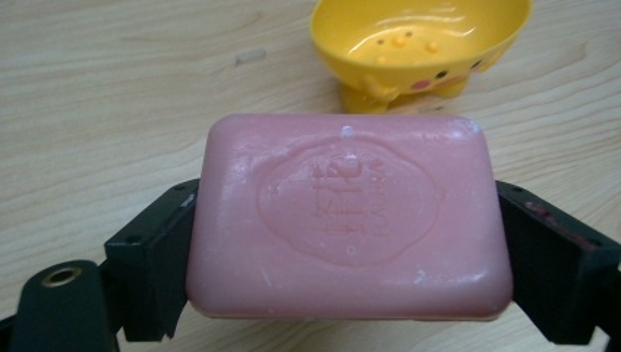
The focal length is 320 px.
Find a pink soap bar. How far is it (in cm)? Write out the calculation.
Location: (347, 222)
Edges: (195, 215), (500, 218)
Apparent size = √((500 - 195)² + (218 - 215)²) = 305 px
Physical size ≈ 7.4 cm
Distance = focal length · physical size / apparent size = 320 · 7.4 / 305 = 7.8 cm
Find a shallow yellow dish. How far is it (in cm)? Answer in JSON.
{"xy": [400, 47], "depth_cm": 19.0}
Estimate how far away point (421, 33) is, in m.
0.194
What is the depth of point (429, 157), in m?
0.079
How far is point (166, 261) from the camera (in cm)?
6.7
